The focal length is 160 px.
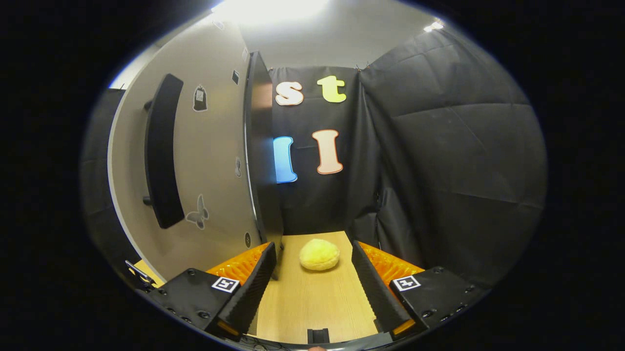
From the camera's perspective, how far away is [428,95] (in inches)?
16.27

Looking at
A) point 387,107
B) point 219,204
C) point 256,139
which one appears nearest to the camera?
point 219,204

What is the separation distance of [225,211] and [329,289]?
0.423 m

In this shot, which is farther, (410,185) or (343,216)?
(343,216)

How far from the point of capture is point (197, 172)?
166 millimetres

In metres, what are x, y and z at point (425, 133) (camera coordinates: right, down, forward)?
(0.453, -0.210, 0.487)

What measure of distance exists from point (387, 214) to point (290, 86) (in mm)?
1063

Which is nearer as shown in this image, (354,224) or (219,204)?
(219,204)

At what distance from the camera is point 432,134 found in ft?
1.485

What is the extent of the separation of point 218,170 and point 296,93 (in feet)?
2.809

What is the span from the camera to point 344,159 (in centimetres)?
89.0

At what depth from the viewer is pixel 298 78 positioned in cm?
84.7

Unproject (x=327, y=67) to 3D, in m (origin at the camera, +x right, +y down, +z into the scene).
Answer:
(0.104, -0.933, 0.861)

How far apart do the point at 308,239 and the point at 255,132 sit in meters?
0.619

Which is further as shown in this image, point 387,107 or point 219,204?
point 387,107

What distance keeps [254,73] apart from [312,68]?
792 millimetres

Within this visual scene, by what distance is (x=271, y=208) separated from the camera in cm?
51.2

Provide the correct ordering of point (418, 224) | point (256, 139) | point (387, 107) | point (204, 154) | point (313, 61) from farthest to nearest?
1. point (313, 61)
2. point (387, 107)
3. point (418, 224)
4. point (256, 139)
5. point (204, 154)

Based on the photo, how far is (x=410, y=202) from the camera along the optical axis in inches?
24.49

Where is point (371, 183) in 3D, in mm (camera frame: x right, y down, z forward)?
(332, 30, 855)

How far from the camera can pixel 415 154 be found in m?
0.560

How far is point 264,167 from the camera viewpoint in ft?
1.547

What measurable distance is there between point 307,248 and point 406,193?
52.8 centimetres
